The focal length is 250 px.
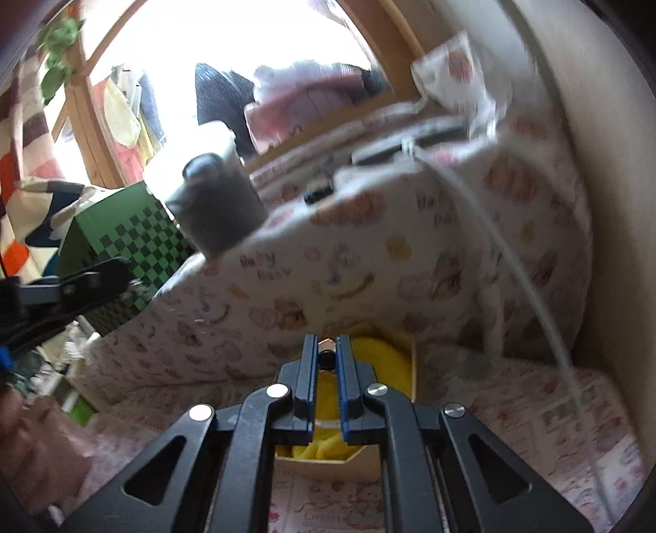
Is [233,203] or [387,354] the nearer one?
[387,354]

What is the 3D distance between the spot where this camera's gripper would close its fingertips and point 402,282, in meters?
0.074

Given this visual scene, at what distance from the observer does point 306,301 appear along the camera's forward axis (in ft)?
0.638

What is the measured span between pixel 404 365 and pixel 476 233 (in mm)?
98

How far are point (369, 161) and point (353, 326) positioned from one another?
0.131 metres

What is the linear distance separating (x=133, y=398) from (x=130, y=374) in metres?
0.060

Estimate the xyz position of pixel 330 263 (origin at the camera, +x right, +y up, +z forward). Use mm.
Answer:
(3, 9, 168)

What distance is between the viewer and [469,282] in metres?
0.168

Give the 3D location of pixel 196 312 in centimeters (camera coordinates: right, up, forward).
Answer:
(-12.7, -3.5, 22.2)

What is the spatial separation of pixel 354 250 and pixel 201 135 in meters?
0.152

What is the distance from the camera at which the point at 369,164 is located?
0.558ft

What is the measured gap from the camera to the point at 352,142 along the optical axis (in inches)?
8.87

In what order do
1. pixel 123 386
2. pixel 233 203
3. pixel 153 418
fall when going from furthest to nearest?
pixel 123 386
pixel 153 418
pixel 233 203

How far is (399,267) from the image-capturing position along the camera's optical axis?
16.6cm

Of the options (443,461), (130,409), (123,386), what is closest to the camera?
(443,461)

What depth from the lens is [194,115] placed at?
20.31 inches

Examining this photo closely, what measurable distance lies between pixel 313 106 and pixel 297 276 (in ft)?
0.821

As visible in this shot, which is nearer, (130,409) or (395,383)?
(395,383)

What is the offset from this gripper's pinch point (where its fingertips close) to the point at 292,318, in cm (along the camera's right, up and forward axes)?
(-3.0, 0.1, 8.1)

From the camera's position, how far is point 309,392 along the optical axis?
79mm

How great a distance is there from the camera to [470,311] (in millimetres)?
183

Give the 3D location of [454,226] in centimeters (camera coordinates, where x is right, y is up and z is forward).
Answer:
(8.4, 3.3, 14.8)

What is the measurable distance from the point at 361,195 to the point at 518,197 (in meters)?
0.108

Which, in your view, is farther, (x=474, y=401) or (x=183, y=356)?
(x=183, y=356)

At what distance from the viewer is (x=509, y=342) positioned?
19.4 centimetres

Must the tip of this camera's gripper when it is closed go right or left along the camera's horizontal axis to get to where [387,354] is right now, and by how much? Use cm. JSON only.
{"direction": "right", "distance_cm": 4.2}

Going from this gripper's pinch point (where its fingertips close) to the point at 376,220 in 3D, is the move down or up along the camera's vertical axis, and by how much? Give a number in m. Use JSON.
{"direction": "up", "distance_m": 0.071}
